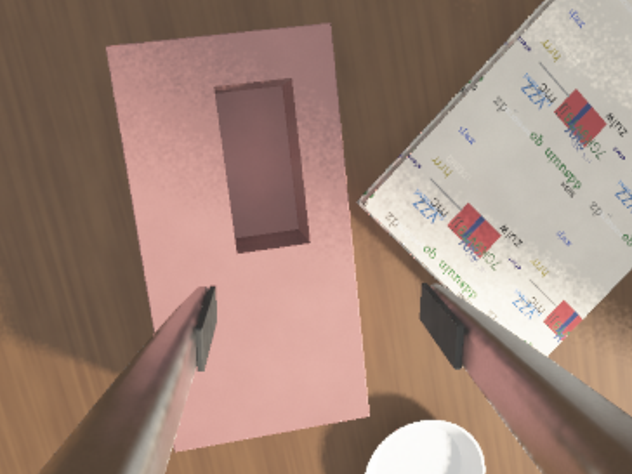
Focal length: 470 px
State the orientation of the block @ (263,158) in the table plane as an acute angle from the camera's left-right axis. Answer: 84 deg
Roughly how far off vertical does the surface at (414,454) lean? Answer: 90 deg
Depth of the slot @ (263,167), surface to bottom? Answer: 32 millimetres
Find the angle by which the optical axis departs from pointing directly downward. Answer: 17 deg
